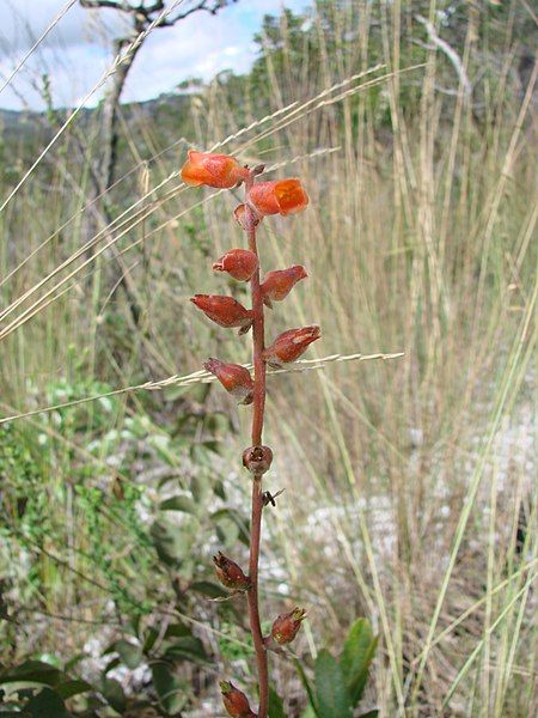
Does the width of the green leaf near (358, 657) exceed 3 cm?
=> no
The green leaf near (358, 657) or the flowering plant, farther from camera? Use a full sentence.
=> In terms of distance to the camera, between the green leaf near (358, 657) and the flowering plant the larger belongs to the green leaf.
